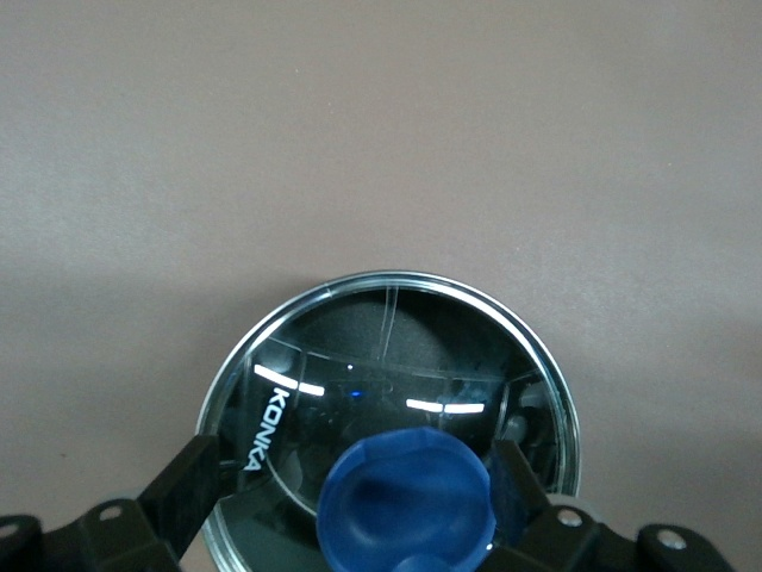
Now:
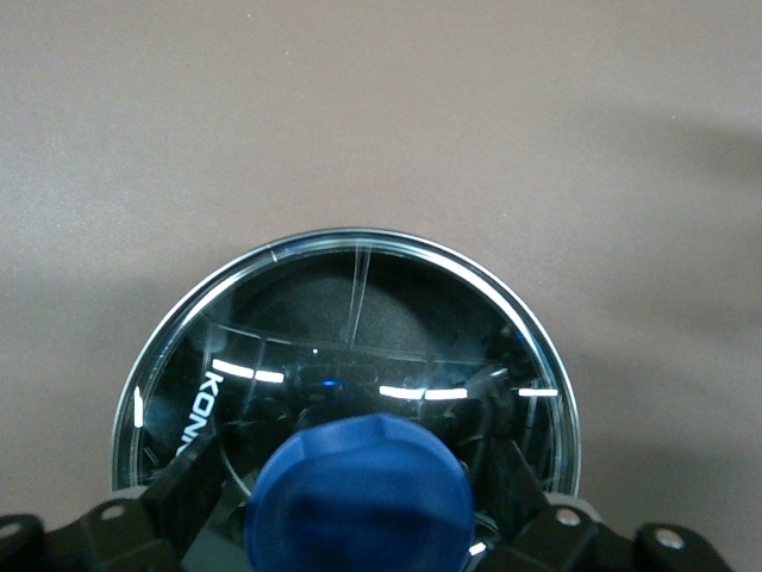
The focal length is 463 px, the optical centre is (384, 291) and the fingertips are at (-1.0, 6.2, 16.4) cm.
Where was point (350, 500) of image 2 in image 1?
[398, 497]
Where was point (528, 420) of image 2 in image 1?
[538, 431]
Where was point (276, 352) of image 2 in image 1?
[316, 366]
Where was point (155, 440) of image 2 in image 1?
[231, 444]
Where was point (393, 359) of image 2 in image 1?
[417, 375]
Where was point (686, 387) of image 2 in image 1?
[679, 404]
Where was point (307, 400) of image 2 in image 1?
[349, 410]
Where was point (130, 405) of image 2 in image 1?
[210, 413]
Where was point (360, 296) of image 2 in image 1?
[390, 319]
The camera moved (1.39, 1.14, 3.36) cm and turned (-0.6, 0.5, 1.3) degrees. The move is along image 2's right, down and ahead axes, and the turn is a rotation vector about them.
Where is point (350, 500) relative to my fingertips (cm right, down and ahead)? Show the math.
In image 1: (398, 497)
Lens distortion: small
Corrected for the turn = (398, 497) rotated by (0.6, -0.5, -1.3) degrees = (398, 491)
Shift in x = 398 - 350 = 48 px
Pixels from centre = 398 - 384 = 14 px
Depth = (focal length * move right - pixels from centre * move ahead) / shift = (463 * 1.39 - 14 * 3.36) / 48 = (643.57 - 47.04) / 48 = 596.53 / 48 = 12.4 cm
Right of the camera = (x - centre x) * depth / focal length = (350 - 384) * 12.4 / 463 = -0.9 cm
Down from the camera = (y - centre y) * depth / focal length = (500 - 291) * 12.4 / 463 = 5.6 cm
From the fingertips = (right, down, depth) - fingertips = (-0.9, 5.6, 12.4) - (-1.0, 6.2, 16.4) = (0.1, -0.6, -4.0) cm
If I closed now, would that point be between the fingertips? maybe
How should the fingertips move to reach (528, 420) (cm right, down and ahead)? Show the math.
In image 1: (538, 431)
Lens distortion: small
Corrected for the turn = (538, 431) rotated by (0.6, -0.5, -1.3) degrees = (536, 422)
Shift in x = 536 - 528 = 8 px, too small to triangulate
Estimated depth ≈ 18.2 cm
Right of the camera = (x - centre x) * depth / focal length = (528 - 384) * 18.2 / 463 = 5.7 cm
Down from the camera = (y - centre y) * depth / focal length = (420 - 291) * 18.2 / 463 = 5.1 cm
From the fingertips = (right, down, depth) - fingertips = (5.7, 5.1, 18.2) - (-1.0, 6.2, 16.4) = (6.7, -1.1, 1.8) cm
If I closed now, would that point be between the fingertips? no
